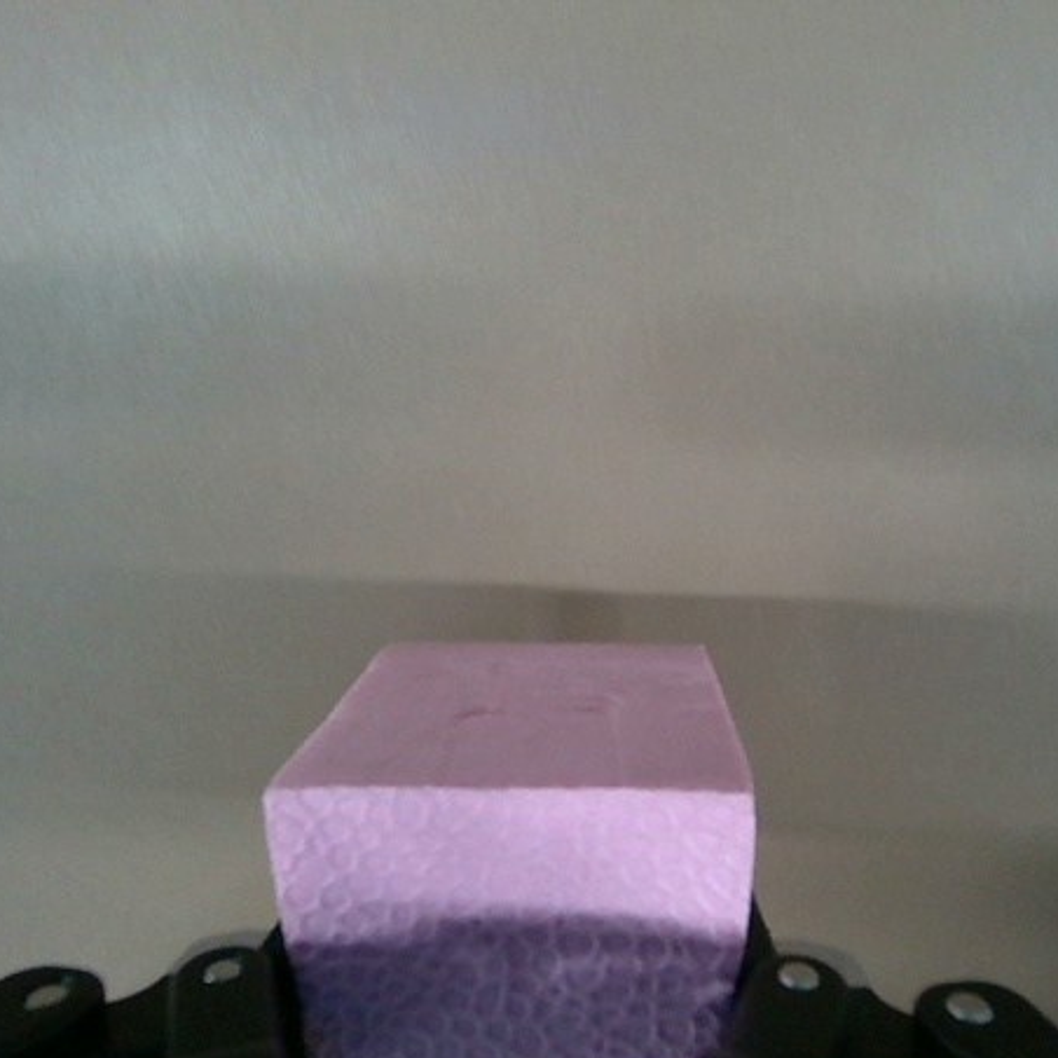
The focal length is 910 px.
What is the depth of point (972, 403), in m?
0.196
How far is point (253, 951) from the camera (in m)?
0.117
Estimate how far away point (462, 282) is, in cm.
19.7
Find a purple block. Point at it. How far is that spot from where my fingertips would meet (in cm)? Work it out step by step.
Where the fingertips would meet: pixel (535, 914), depth ≈ 16.4 cm
Purple block: pixel (516, 829), depth ≈ 11.1 cm
Forward = object depth - fingertip depth = 11.1 - 16.4 = -5.3 cm
Right of the fingertips ≈ 0.1 cm
Down from the fingertips ≈ -3.1 cm
Straight-line distance = √(forward² + right² + down²) = √((-5.3)² + 0.1² + (-3.1)²) = 6.1 cm
